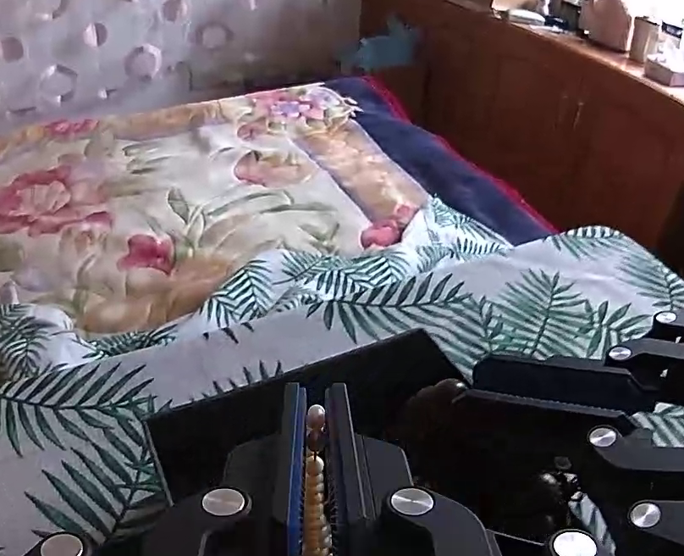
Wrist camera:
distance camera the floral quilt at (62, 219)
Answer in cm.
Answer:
82.5 cm.
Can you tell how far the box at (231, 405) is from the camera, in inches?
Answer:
7.6 in.
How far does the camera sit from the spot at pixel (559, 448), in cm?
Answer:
13.0 cm.
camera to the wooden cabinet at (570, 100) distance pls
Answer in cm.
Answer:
132.6 cm.
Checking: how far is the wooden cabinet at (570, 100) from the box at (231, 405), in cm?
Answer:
144.2 cm.
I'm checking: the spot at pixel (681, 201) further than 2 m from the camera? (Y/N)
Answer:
N.
